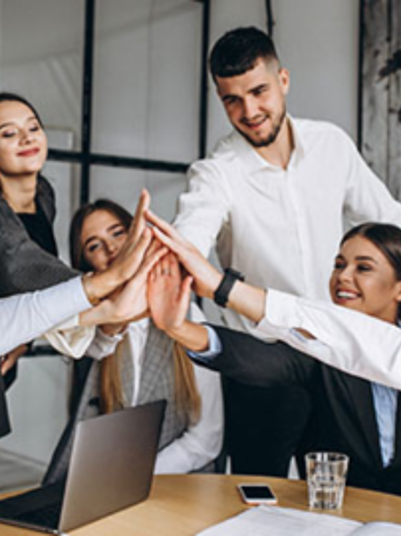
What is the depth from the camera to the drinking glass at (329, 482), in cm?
163.1
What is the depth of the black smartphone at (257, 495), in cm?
168.6
